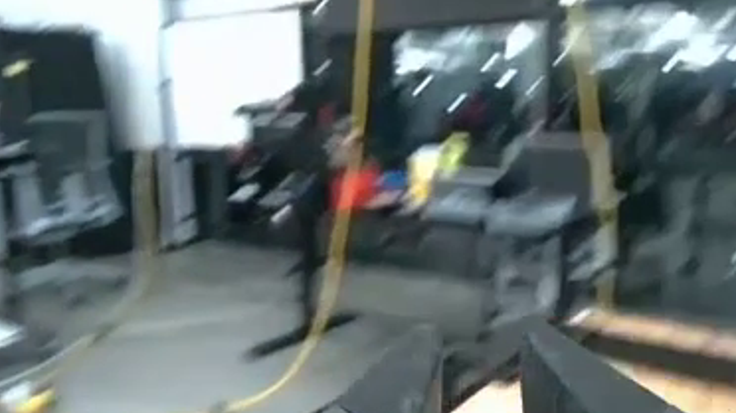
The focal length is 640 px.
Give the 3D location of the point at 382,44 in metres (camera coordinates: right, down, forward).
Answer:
(0.094, -0.948, 3.804)

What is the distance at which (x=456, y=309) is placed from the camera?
11.819ft

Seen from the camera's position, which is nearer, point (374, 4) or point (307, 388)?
point (307, 388)

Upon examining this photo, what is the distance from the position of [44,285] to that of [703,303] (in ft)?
12.05

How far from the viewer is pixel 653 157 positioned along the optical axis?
3.28 metres

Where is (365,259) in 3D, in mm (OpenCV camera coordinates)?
(-12, 359, 4293)

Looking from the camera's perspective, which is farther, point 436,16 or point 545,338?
point 436,16

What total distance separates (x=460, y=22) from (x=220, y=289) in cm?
227.5

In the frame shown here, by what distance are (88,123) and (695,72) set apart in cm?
318.8

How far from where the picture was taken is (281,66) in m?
3.71

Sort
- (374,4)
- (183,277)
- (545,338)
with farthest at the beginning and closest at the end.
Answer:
1. (183,277)
2. (374,4)
3. (545,338)

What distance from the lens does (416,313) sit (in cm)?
356.6

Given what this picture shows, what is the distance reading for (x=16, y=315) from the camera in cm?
327.1

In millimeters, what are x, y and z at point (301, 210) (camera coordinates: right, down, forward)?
(-282, 19, 2826)

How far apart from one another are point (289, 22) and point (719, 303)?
9.036ft

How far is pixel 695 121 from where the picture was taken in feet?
10.39

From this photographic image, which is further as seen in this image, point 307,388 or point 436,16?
point 436,16

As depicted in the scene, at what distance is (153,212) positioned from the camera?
14.025ft

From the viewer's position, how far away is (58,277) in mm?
3903

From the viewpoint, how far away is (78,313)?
3754 mm

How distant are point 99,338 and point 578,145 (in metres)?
2.56

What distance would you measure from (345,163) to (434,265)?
1439 mm

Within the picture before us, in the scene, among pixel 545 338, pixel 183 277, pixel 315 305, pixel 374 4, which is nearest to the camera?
pixel 545 338
